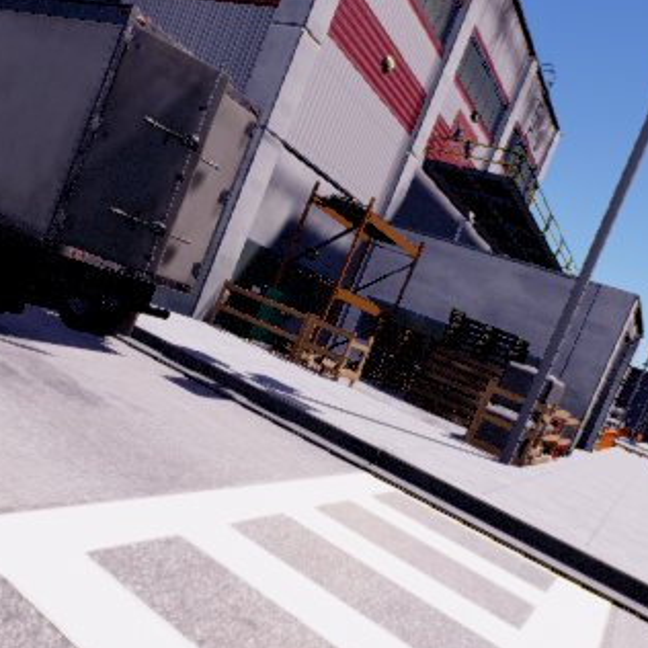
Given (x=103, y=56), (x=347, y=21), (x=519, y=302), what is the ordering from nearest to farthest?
(x=103, y=56) → (x=347, y=21) → (x=519, y=302)

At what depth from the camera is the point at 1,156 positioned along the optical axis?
7.76 m

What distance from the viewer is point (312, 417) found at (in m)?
9.07

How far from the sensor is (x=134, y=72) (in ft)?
23.7

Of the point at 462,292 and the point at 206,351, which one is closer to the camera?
the point at 206,351

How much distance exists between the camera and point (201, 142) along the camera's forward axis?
7798 millimetres

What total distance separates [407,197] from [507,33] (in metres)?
8.36

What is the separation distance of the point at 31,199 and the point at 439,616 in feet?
20.0

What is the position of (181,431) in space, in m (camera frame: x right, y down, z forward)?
(-1.47, 1.10, 6.56)

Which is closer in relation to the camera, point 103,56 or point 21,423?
point 21,423

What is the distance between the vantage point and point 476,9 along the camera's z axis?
914 inches

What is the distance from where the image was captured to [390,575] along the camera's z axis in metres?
5.08

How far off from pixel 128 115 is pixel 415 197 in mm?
18643

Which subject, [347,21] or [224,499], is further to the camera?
[347,21]

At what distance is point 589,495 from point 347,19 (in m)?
12.8

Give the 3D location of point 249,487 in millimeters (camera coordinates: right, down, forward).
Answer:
(-680, 1438, 5727)

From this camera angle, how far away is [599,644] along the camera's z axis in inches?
219

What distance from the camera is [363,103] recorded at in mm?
19515

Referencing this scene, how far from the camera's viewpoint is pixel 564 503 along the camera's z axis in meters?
10.6

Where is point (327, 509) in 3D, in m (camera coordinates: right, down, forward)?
(0.00, 1.70, 6.04)

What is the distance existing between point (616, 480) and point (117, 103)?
16600mm

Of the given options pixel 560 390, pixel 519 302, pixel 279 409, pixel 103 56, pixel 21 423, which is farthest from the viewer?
pixel 519 302

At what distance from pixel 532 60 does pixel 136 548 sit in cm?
3067
